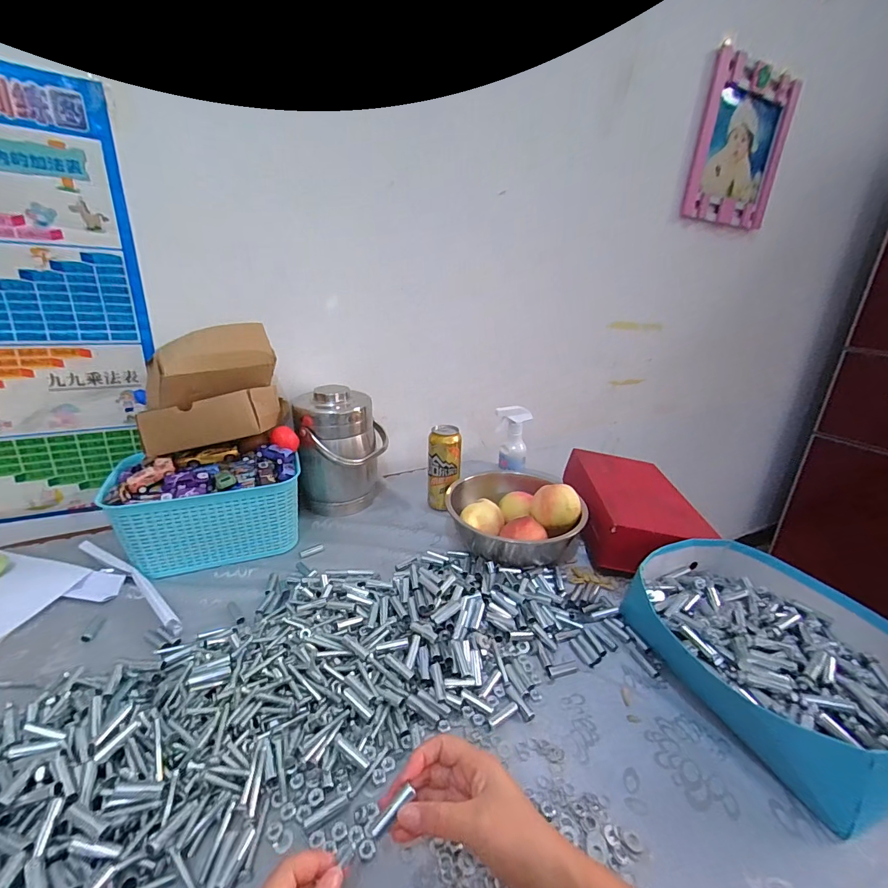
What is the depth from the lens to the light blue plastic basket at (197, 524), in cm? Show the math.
Opposite edges: (95, 503), (299, 526)
Real size across the line of sight ≈ 34.3 cm
Apparent size = √((299 − 95)² + (526 − 503)²) = 205 px
Focal length ≈ 420 px
Depth = focal length × real size ÷ apparent size = 420 × 34.3 ÷ 205 = 70.3 cm
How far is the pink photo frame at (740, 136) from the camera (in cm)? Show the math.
Opposite edges: (761, 59), (720, 226)
Real size across the line of sight ≈ 46.1 cm
Apparent size = √((761 − 720)² + (226 − 59)²) = 172 px
Depth = focal length × real size ÷ apparent size = 420 × 46.1 ÷ 172 = 112.6 cm
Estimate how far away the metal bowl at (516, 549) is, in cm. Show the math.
Opposite edges: (449, 514), (589, 514)
Real size across the line of sight ≈ 24.7 cm
Apparent size = 589 − 449 = 140 px
Depth = focal length × real size ÷ apparent size = 420 × 24.7 ÷ 140 = 74.1 cm
